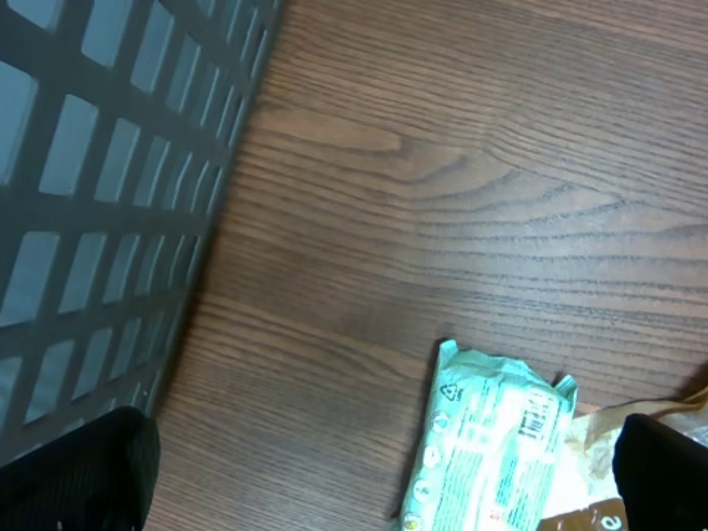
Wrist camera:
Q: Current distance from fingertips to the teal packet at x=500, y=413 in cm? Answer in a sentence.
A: Measured from the fingertips, the teal packet at x=500, y=413 is 18.1 cm away.
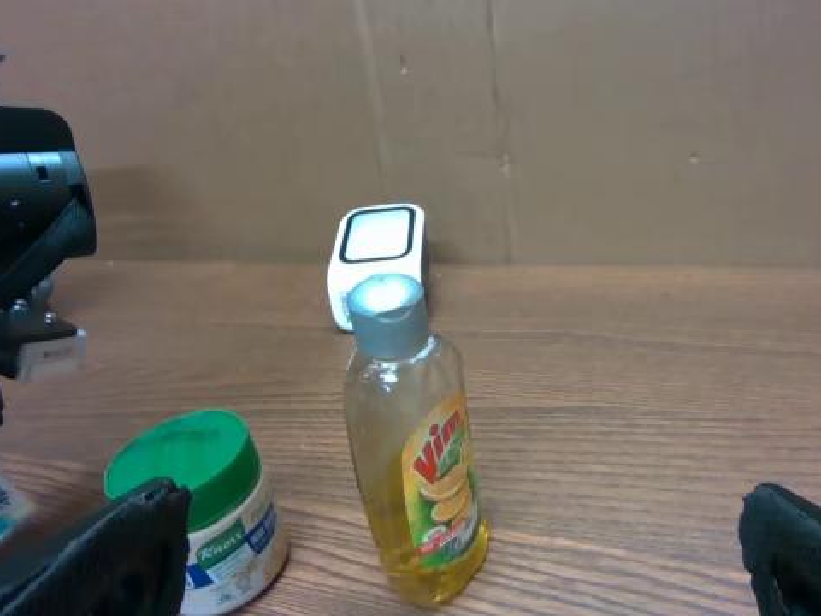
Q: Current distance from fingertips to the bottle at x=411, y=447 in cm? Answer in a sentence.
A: Measured from the fingertips, the bottle at x=411, y=447 is 13.8 cm away.
